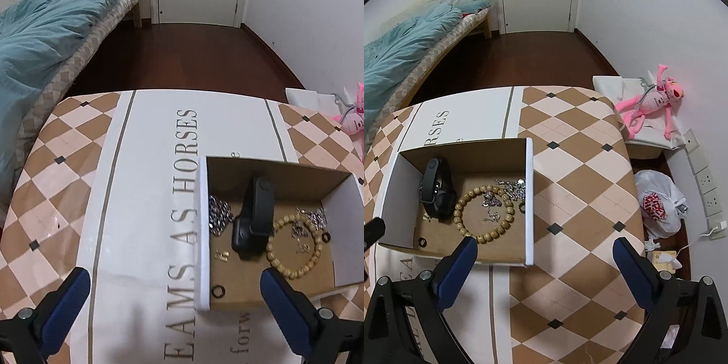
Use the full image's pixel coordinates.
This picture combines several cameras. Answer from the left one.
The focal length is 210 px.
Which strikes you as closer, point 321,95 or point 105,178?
point 105,178

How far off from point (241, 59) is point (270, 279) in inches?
64.54

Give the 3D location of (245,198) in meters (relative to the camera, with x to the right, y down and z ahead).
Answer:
(0.065, 0.015, 0.206)

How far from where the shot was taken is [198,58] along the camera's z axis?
130.0 cm

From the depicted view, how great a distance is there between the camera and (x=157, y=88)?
1082 millimetres

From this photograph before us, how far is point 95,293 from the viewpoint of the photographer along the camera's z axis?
0.568 feet

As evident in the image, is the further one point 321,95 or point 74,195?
point 321,95

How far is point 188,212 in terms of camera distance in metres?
0.224

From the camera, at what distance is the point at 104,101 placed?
12.58 inches

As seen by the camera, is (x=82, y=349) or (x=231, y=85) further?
(x=231, y=85)

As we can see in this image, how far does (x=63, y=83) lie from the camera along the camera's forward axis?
16.35 inches

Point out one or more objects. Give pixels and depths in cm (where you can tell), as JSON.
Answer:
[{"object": "open cardboard box", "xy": [202, 235], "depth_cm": 14.0}, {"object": "wooden bead bracelet", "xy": [295, 245]}, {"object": "table", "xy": [48, 194], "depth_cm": 22.8}, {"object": "black smartwatch", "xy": [253, 222], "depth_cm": 17.0}]

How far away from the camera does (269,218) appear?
17.0 cm

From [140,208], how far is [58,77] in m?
0.414

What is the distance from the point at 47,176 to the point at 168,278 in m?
0.204

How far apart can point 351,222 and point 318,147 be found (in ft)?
0.517

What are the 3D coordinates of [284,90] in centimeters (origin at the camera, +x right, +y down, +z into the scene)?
(67.2, -61.9, 118.1)

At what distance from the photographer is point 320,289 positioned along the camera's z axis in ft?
0.585
